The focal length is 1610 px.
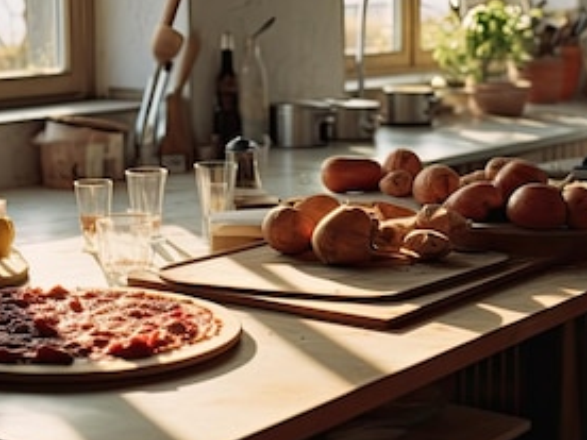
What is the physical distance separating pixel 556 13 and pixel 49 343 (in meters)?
3.91

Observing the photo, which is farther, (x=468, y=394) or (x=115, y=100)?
(x=115, y=100)

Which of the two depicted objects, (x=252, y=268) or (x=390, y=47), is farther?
(x=390, y=47)

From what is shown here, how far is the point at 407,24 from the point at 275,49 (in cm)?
114

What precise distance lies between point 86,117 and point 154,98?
185 mm

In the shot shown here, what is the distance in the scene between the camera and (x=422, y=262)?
8.13 ft

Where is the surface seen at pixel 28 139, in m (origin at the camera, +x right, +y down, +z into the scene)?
(-0.61, -0.19, 3.74)

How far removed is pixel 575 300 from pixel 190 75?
1.95 m

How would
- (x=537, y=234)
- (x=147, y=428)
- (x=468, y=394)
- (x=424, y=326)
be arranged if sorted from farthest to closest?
(x=468, y=394) → (x=537, y=234) → (x=424, y=326) → (x=147, y=428)

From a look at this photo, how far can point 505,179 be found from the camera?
9.14 ft

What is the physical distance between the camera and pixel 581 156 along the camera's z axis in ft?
15.4

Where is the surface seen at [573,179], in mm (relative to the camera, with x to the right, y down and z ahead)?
(631, -91, 3615)

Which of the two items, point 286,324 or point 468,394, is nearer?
point 286,324

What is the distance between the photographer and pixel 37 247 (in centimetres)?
284

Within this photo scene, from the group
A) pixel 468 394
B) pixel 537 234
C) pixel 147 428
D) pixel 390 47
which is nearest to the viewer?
pixel 147 428

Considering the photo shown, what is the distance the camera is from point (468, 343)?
207 cm

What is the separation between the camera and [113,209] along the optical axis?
10.7ft

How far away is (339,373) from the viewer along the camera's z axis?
1.92 m

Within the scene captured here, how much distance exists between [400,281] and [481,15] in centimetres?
288

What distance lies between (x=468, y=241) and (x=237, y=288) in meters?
0.48

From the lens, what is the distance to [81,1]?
13.7ft

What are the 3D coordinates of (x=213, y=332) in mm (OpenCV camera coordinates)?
(-102, 145, 2066)

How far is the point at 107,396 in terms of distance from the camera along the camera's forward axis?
185 centimetres
